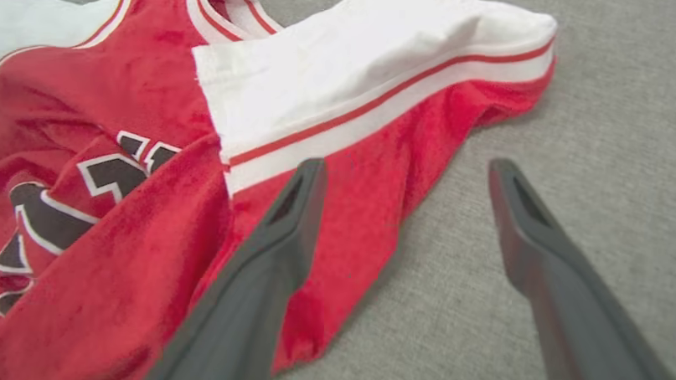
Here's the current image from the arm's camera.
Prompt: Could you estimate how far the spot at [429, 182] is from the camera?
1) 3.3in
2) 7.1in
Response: 2

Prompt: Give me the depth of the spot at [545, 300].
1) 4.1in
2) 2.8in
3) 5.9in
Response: 2

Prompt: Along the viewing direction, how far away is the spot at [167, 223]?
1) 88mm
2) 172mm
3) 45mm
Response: 2

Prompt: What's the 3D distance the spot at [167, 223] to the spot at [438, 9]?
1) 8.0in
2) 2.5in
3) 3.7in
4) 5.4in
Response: 4

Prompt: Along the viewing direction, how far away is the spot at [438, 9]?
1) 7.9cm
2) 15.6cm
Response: 2

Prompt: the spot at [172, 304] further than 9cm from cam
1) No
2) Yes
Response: 2

